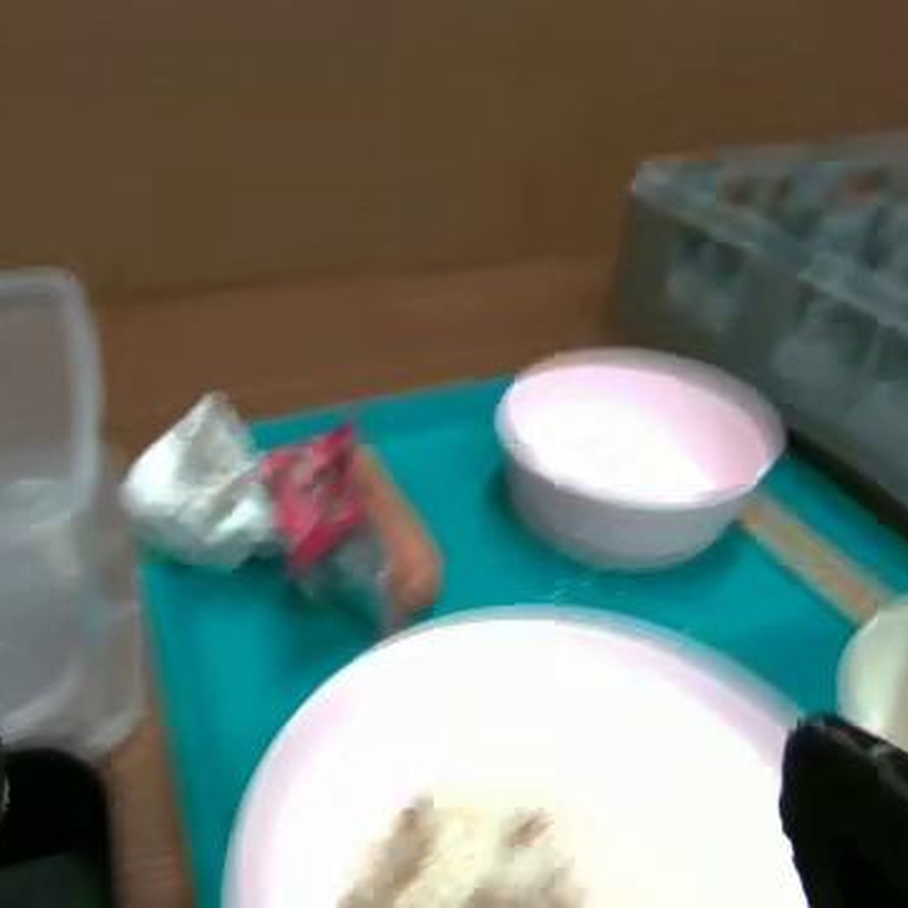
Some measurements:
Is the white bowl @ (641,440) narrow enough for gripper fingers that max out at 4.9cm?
nope
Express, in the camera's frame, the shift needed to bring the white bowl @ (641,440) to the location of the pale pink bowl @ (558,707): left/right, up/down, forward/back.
6.6cm left, 9.3cm down and 12.8cm back
